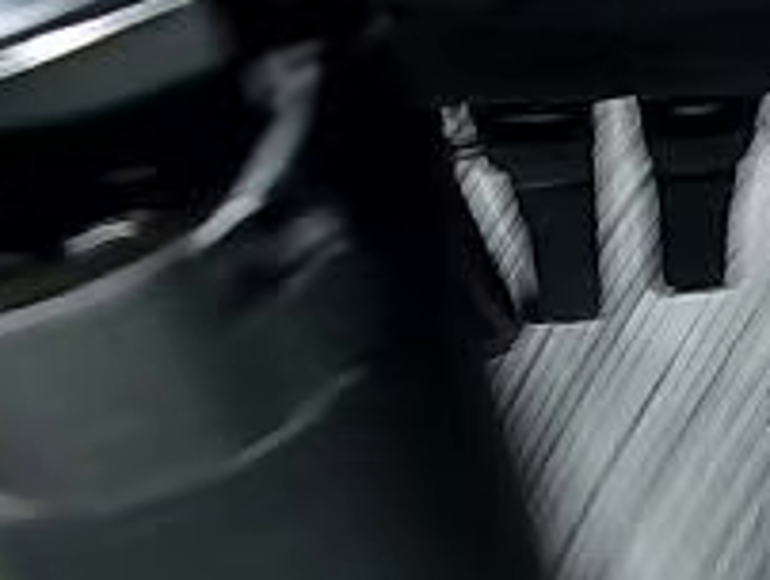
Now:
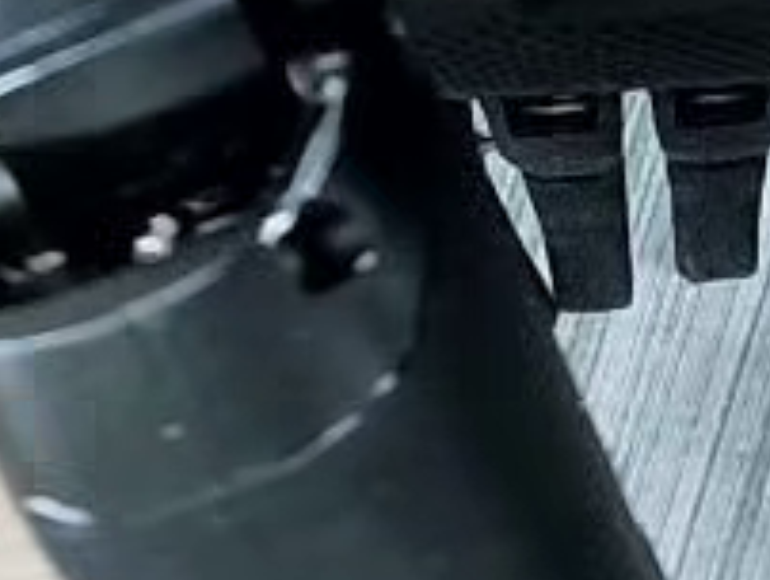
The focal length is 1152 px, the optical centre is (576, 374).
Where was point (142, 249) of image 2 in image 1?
moved
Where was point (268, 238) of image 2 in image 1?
moved
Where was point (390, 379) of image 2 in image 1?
moved
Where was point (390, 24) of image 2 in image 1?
on the gripper
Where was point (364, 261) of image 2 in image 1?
moved
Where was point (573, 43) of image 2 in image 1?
on the gripper
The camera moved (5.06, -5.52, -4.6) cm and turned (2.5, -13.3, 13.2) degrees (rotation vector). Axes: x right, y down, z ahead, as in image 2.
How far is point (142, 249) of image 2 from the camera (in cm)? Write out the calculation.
Same point in image 1: it moved, so can't triangulate
Depth ≈ 6.3 cm
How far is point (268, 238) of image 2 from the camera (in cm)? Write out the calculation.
Same point in image 1: it moved, so can't triangulate
Depth ≈ 6.0 cm
